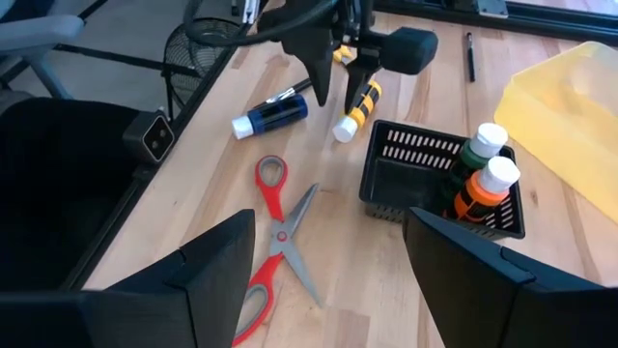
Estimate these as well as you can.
The white cap located at column 498, row 175 stays put; if you carried the red scissors located at column 284, row 227 there, would you move it right or left across the image? Answer: right
To get the red scissors located at column 284, row 227 over to the orange bottle located at column 484, row 192, would it have to go right or left in the image? Answer: right
Gripper should close in on the red scissors located at column 284, row 227. Down or up in the image? Answer: down
